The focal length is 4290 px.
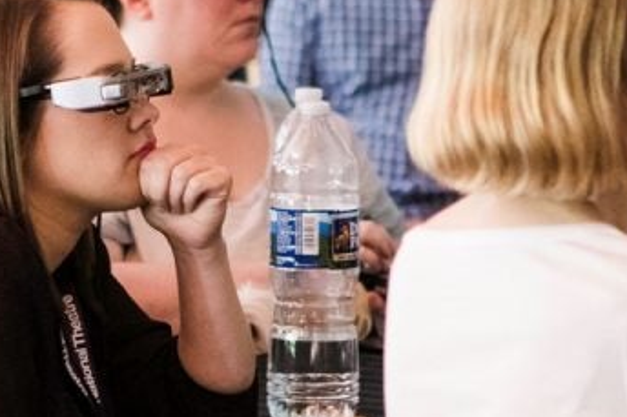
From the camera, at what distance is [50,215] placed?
14.0 feet

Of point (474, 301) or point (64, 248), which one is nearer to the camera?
point (474, 301)

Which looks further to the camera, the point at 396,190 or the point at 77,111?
the point at 396,190

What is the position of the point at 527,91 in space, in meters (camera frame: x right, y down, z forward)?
(0.17, -0.09, 3.39)

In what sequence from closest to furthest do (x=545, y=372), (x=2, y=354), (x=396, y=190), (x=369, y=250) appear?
(x=545, y=372) → (x=2, y=354) → (x=369, y=250) → (x=396, y=190)

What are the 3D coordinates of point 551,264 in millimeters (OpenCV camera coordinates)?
(182, 43, 3283)

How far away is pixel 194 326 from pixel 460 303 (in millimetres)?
1393

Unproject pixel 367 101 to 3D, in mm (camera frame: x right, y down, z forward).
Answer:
(126, -251, 10033)

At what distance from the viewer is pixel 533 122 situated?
11.1 ft

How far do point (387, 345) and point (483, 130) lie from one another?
0.86ft

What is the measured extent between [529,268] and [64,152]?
40.4 inches

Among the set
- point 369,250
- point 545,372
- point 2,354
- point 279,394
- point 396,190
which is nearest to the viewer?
point 545,372

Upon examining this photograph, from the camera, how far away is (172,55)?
6497mm

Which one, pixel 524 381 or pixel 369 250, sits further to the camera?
pixel 369 250

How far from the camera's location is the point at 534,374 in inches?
127

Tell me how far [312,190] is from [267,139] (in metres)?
0.24

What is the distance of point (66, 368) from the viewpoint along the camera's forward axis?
4.08 m

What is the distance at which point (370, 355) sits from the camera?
554cm

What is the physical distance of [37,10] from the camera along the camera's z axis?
4.28 m

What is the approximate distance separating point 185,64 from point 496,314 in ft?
10.6

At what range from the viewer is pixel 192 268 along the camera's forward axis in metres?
4.76

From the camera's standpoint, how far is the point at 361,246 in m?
6.12

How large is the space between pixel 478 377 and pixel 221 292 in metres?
1.46
